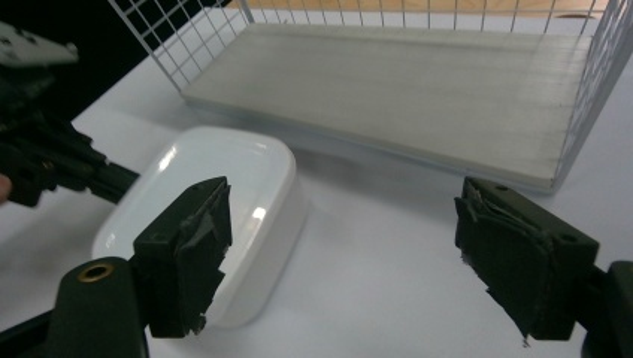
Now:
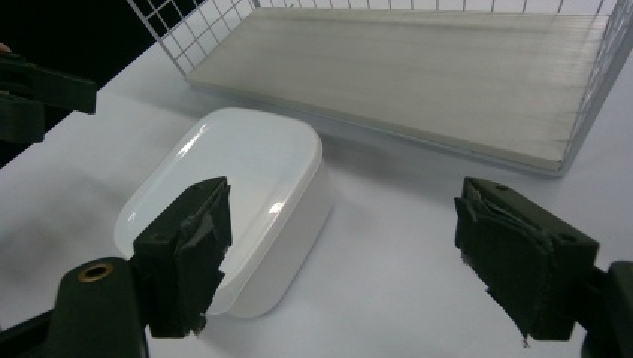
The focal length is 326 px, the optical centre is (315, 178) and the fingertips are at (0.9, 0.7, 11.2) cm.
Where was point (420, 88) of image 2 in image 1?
[414, 106]
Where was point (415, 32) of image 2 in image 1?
[408, 49]
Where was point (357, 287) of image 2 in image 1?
[341, 294]
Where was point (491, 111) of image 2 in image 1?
[484, 129]
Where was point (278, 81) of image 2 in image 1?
[273, 97]
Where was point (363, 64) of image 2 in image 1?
[357, 82]
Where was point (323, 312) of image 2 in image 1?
[306, 319]
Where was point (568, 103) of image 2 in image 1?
[557, 122]
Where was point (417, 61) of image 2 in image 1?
[410, 79]
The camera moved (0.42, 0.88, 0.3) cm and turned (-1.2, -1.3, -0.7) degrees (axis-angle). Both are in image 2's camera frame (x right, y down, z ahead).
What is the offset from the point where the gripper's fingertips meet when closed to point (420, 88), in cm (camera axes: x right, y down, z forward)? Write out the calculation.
Same point in image 1: (414, 106)
Lens distortion: small
With the camera's turn undone = (414, 106) rotated by (1.2, 1.3, 0.7) degrees = (424, 100)
Parallax in y = 100 - 88 = 12 px
Pixels from centre = 100 - 178 = -78 px
Depth = (focal length * move down - pixels from centre * move ahead) / parallax = (326 * 0.88 - (-78) * 0.3) / 12 = (286.88 - (-23.4)) / 12 = 310.28 / 12 = 25.9 cm
Right of the camera = (x - centre x) * depth / focal length = (420 - 315) * 25.9 / 326 = 8.3 cm
Down from the camera = (y - centre y) * depth / focal length = (88 - 178) * 25.9 / 326 = -7.2 cm
From the fingertips = (right, down, depth) - fingertips = (8.3, -7.2, 25.9) - (0.9, 0.7, 11.2) = (7.4, -7.9, 14.7) cm
If I closed now, would that point be between the fingertips? no
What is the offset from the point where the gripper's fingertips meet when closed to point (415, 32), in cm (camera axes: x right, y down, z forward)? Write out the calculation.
Same point in image 1: (408, 49)
Lens distortion: small
With the camera's turn undone = (408, 49) rotated by (1.2, 1.3, 0.7) degrees = (419, 41)
Parallax in y = 41 - 32 = 9 px, too small to triangulate
Estimated depth ≈ 30.8 cm
Right of the camera ≈ 9.5 cm
Down from the camera ≈ -14.0 cm
From the fingertips = (right, down, depth) - fingertips = (9.5, -14.0, 30.8) - (0.9, 0.7, 11.2) = (8.6, -14.7, 19.6) cm
If I closed now, would that point be between the fingertips? no
